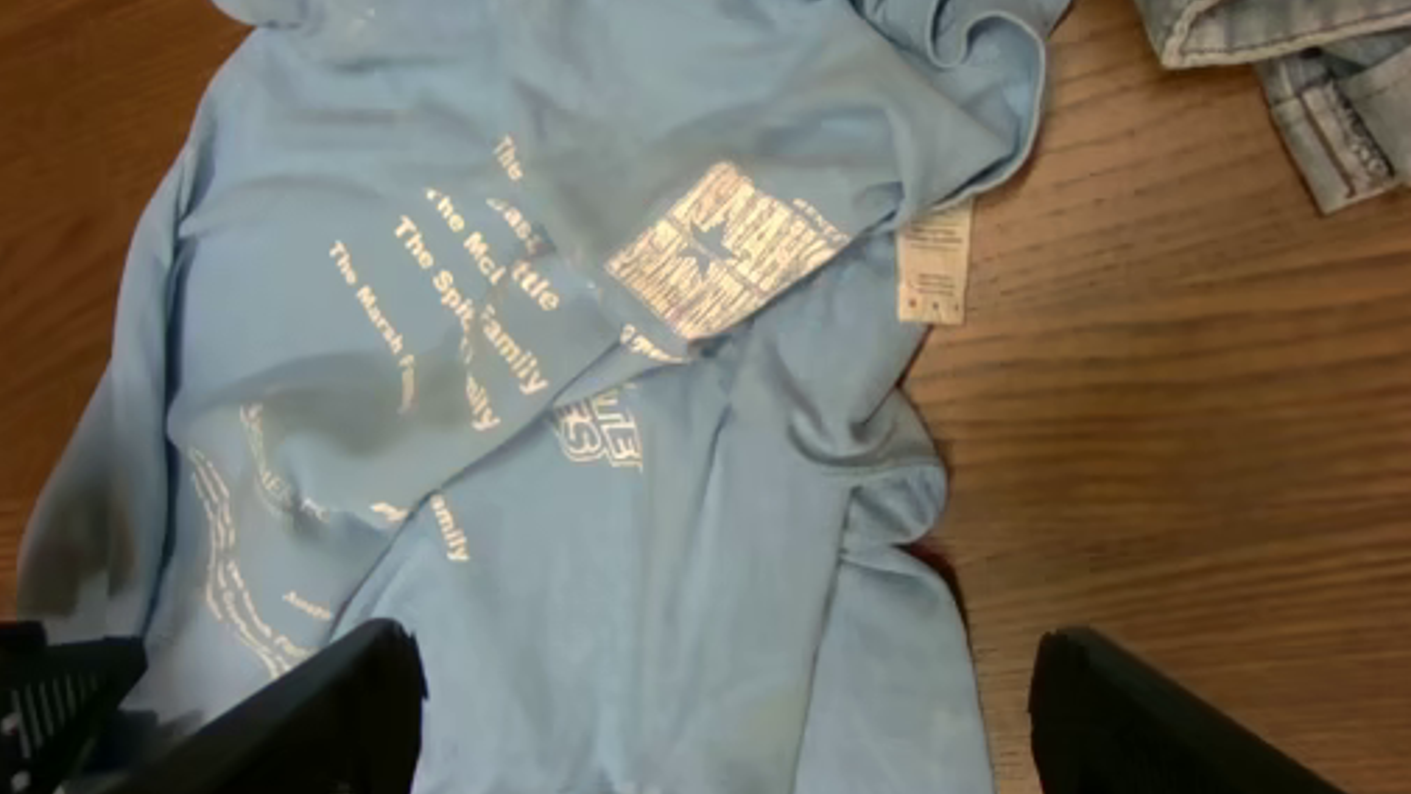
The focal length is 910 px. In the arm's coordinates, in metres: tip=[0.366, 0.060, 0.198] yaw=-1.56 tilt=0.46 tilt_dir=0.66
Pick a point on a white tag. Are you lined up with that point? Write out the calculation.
White tag: at (934, 241)
Where the gripper would land: (914, 410)
Gap right in the picture ≈ 0.006 m
Gap up in the picture ≈ 0.053 m
Picture right, in the arm's axes = (cos(yaw), sin(yaw)) = (cos(-1.56), sin(-1.56)) = (0.011, -1.000)
Picture up, in the arm's axes = (-sin(yaw), cos(yaw)) = (1.000, 0.011)
Move = gap right × picture right + gap up × picture up = 0.006 × (0.011, -1.000) + 0.053 × (1.000, 0.011) = (0.053, -0.005) m
New position = tip + move = (0.366, 0.060) + (0.053, -0.005) = (0.419, 0.055) m
Distance to move = √(0.053² + (-0.005)²) = 0.053 m
Lined up (within 0.02 m)? 0.053 ≥ 0.02, so no
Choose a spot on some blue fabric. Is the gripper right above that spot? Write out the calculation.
Blue fabric: at (498, 409)
Where the gripper would land: (914, 410)
Gap right in the picture ≈ -0.153 m
Gap up in the picture ≈ -0.008 m
Picture right, in the arm's axes = (cos(yaw), sin(yaw)) = (cos(-1.56), sin(-1.56)) = (0.011, -1.000)
Picture up, in the arm's axes = (-sin(yaw), cos(yaw)) = (1.000, 0.011)
Move = gap right × picture right + gap up × picture up = -0.153 × (0.011, -1.000) + (-0.008) × (1.000, 0.011) = (-0.010, 0.153) m
New position = tip + move = (0.366, 0.060) + (-0.010, 0.153) = (0.356, 0.213) m
Distance to move = √((-0.010)² + 0.153²) = 0.153 m
Lined up (within 0.02 m)? 0.153 ≥ 0.02, so no
